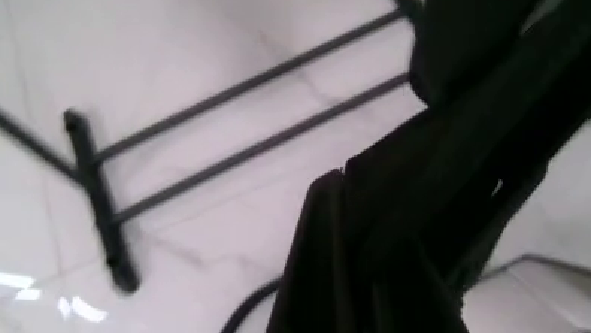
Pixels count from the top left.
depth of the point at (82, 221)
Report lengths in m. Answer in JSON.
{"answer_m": 0.890}
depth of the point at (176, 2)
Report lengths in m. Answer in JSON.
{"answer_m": 1.108}
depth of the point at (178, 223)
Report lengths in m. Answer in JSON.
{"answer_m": 0.866}
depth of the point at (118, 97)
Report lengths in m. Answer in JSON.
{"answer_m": 1.011}
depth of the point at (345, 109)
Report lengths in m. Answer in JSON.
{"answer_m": 0.927}
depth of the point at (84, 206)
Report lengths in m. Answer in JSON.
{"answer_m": 0.904}
